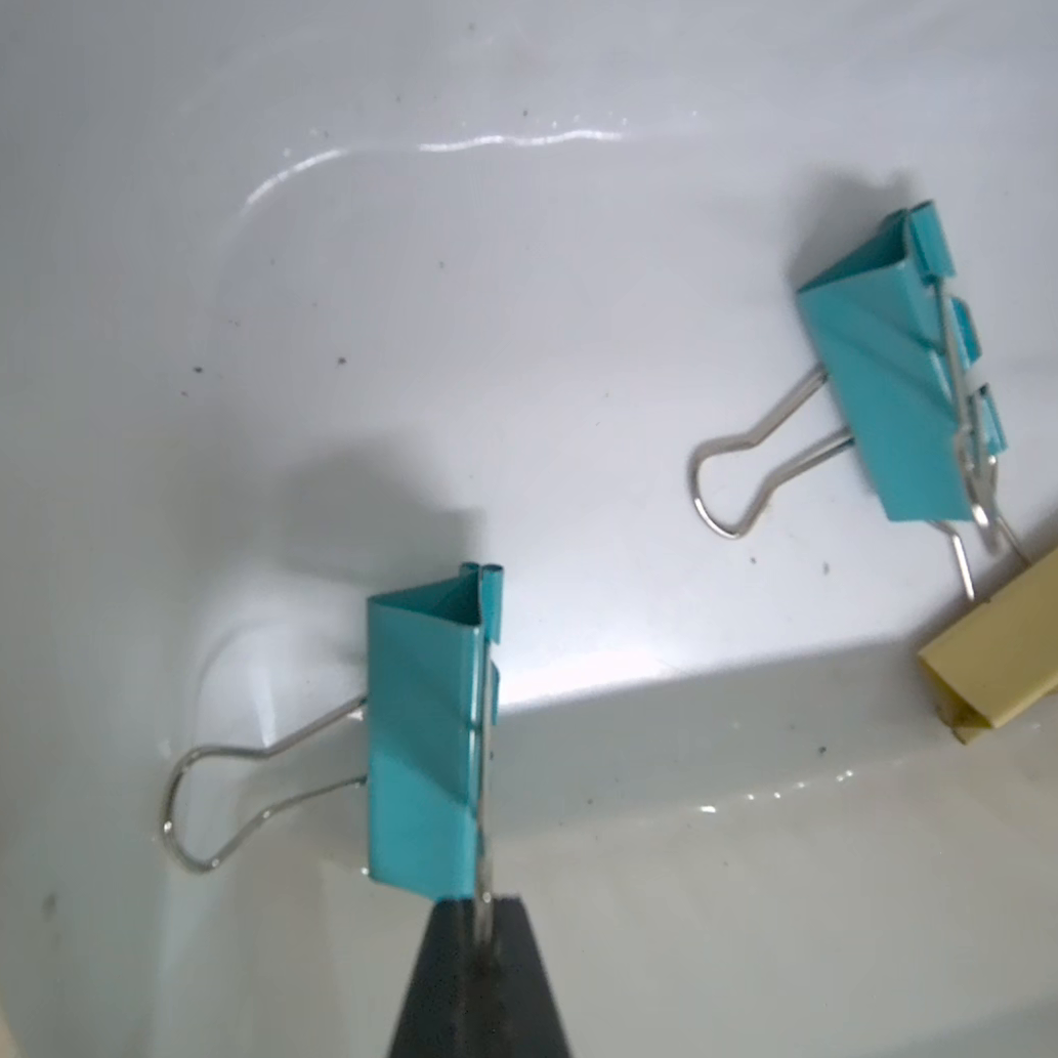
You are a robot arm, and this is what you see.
(1) How wide should I open the fingers to get around the teal clip at <421, 733>? Roughly is fine.
Solution: ~2 centimeters
(2) Can u tell how long the teal clip at <421, 733> is
Roughly is fine.
Solution: ~5 centimeters
(3) In terms of depth, which comes first from the camera: the yellow clip at <1054, 629> or the teal clip at <421, 733>?
Solution: The teal clip
